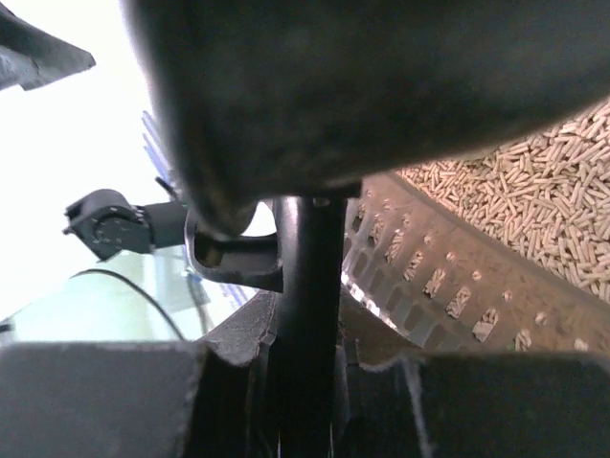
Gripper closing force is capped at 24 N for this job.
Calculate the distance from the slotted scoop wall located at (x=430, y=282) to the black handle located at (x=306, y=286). 6.1 cm.
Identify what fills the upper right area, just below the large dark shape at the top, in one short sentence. It is a mass of small tan cylindrical pellets.
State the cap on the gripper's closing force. 24 N
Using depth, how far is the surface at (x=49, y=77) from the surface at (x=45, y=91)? 31.7 cm.
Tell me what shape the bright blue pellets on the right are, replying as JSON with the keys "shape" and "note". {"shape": "short cylinders", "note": "The pellets are tan or light brown, not bright blue."}
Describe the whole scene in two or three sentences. A close-up view shows dark gripper parts across the top and bottom, with a dark upright bar near the middle. On the right, a brownish slotted surface borders a mass of small tan pellets. The left side is bright and blurry, with a dark jointed device and a thin cable in the background.
